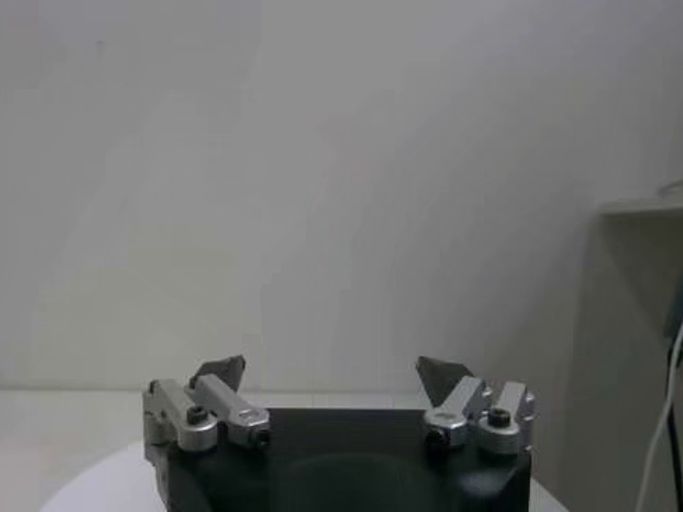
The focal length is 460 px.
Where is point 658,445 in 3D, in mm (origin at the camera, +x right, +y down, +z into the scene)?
(459, 276, 688)

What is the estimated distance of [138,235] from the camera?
59.1cm

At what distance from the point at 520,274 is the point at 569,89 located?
0.896 feet

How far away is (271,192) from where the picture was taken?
24.21 inches

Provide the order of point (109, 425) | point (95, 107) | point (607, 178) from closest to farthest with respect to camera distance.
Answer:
point (109, 425) < point (95, 107) < point (607, 178)

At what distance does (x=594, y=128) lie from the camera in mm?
681

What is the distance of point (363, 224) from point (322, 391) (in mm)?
241

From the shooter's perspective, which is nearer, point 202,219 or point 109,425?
point 109,425

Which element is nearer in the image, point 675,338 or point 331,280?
point 675,338

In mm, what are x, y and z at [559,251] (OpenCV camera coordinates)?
(316, -7, 684)

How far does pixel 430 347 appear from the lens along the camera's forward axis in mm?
661

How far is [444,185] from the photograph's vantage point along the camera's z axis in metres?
0.652

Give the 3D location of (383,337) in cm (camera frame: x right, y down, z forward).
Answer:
(5.7, 11.5, 65.0)

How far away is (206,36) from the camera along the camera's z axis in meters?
0.592

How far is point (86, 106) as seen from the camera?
22.60 inches

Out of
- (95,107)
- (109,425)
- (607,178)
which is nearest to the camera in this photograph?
(109,425)

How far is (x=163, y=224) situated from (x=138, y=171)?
0.077m

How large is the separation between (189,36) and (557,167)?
542mm

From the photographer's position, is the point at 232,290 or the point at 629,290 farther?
the point at 629,290

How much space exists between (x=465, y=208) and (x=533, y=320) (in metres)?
0.195

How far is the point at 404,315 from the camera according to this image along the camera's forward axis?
65.3cm

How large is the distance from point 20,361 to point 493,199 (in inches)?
26.99

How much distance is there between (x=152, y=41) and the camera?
583 millimetres
